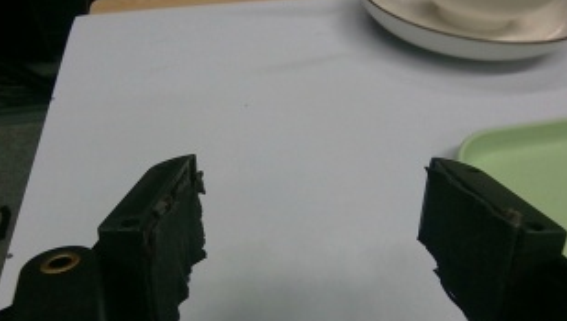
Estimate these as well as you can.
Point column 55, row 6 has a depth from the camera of 123.2 centimeters.
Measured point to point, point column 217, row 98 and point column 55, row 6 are 125.1 centimeters apart.
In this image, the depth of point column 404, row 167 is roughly 22.4 centimeters.
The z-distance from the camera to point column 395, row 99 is 27.0 centimeters.
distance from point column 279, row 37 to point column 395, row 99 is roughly 11.5 centimeters
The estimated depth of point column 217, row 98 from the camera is 26.7 centimeters.
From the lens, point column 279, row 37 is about 32.9 centimeters away.
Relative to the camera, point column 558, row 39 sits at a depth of 26.7 centimeters.
